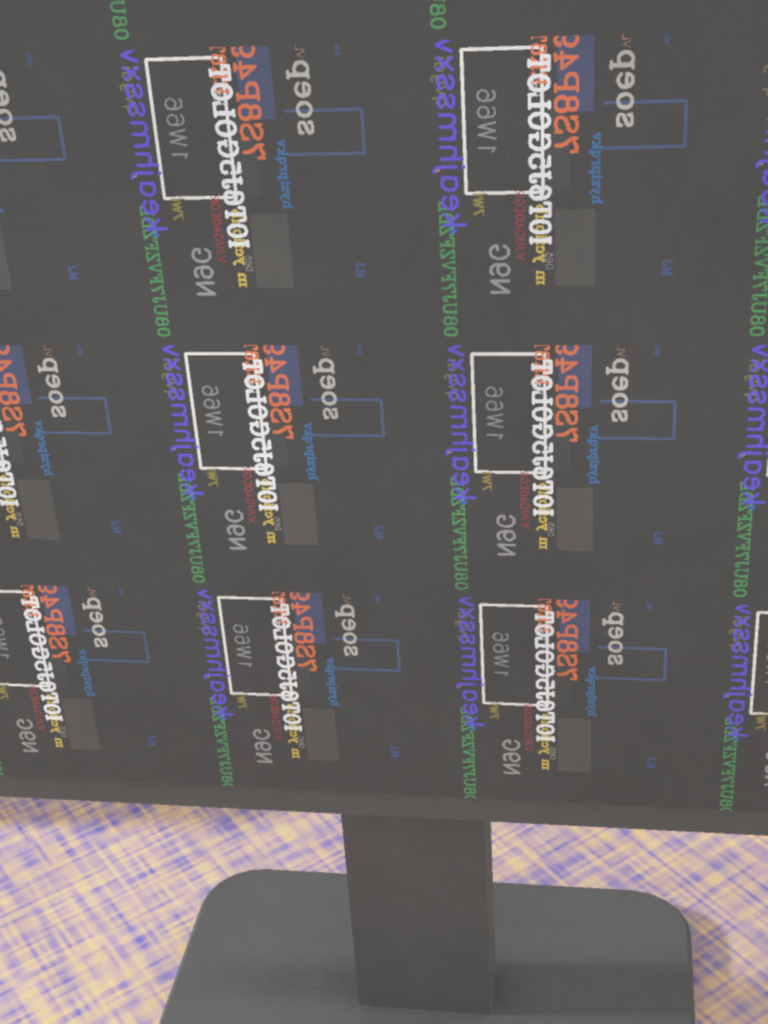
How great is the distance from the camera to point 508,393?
1.497ft

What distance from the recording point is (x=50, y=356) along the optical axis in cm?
47.4

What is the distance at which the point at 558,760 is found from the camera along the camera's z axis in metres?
0.52

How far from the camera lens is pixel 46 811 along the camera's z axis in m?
0.75

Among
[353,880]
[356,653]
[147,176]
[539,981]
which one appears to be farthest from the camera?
[539,981]

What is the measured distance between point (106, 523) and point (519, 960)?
0.27 m

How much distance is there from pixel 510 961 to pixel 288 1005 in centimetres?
9.6

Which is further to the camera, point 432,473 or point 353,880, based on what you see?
point 353,880

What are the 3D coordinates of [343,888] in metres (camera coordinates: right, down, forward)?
(-0.019, 0.173, 0.673)

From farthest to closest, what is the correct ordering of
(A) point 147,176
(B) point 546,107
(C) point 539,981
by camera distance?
(C) point 539,981 → (A) point 147,176 → (B) point 546,107

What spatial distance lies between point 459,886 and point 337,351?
9.08 inches

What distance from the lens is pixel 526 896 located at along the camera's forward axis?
661 millimetres

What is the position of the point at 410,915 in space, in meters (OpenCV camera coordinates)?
(0.011, 0.160, 0.583)

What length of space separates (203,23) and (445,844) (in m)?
0.31

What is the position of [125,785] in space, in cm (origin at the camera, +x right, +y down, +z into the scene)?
(-9.9, 10.4, 55.9)

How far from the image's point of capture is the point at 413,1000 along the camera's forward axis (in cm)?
60.5

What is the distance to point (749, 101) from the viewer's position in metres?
0.40

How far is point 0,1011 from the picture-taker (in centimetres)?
63.3

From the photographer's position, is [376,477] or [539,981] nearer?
[376,477]

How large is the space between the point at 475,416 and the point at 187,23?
0.476 ft

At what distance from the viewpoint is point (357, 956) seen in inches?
23.54

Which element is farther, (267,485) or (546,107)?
(267,485)

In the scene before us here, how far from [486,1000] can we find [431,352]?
290 millimetres
